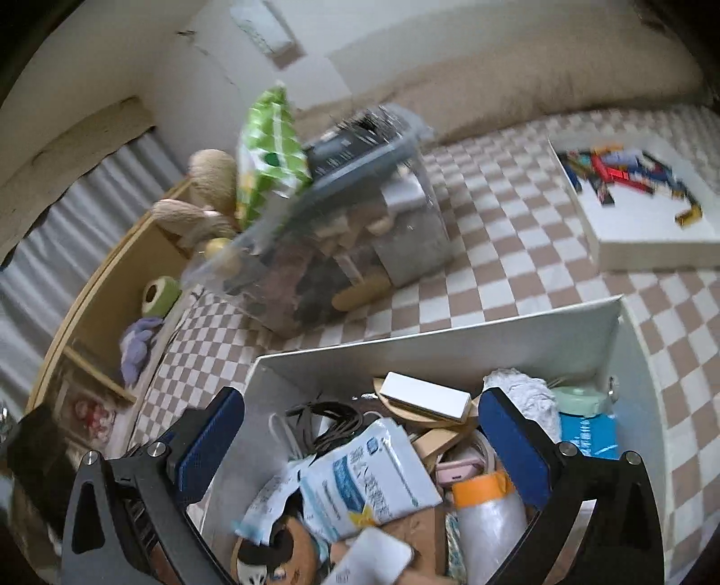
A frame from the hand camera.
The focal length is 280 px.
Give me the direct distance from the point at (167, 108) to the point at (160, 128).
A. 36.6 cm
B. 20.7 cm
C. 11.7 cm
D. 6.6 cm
C.
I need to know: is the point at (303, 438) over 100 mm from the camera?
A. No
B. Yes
B.
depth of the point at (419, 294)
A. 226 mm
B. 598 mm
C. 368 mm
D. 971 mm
C.
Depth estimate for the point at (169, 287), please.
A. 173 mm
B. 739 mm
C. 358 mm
B.
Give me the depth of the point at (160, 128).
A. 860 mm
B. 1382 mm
A.
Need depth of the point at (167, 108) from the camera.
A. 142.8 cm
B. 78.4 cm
B.
